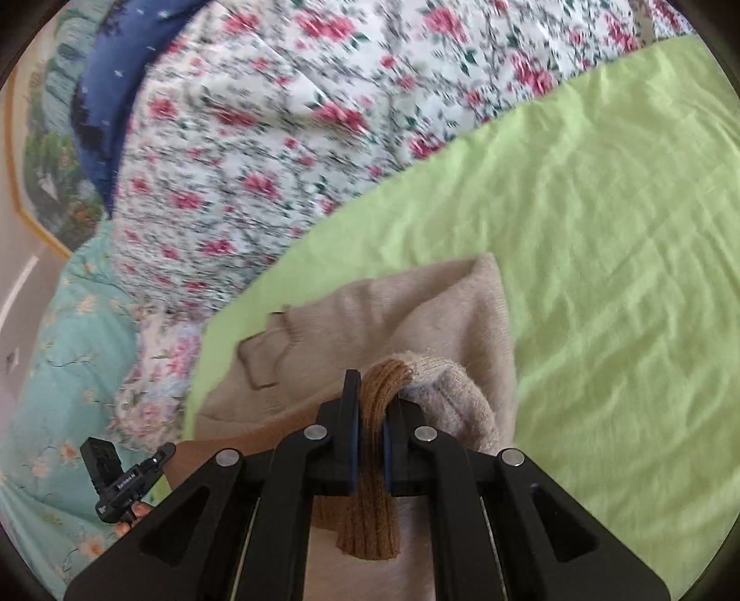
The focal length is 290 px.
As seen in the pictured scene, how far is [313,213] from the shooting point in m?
0.362

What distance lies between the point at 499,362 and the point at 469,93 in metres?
0.256

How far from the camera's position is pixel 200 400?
0.463 metres

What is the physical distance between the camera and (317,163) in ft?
0.979

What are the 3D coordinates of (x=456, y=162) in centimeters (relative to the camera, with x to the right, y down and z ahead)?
(8.4, -13.5, 23.5)

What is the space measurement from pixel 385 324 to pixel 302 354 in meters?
0.099

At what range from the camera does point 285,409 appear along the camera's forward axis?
10.01 inches

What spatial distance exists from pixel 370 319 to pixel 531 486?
0.170m

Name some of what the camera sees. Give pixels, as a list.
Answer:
- bed (625,231)
- blue pillow (107,93)

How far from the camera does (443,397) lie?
0.111 m

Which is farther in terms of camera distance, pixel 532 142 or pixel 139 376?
pixel 139 376

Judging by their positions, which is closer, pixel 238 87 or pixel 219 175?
pixel 238 87

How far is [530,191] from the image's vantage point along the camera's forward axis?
0.162m

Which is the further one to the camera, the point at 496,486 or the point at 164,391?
the point at 164,391

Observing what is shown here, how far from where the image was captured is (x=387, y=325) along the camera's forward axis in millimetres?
198

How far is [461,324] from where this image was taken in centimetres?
15.5

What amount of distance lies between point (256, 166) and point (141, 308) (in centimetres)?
59.2

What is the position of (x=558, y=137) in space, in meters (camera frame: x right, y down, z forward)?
(0.148, -0.129, 0.154)
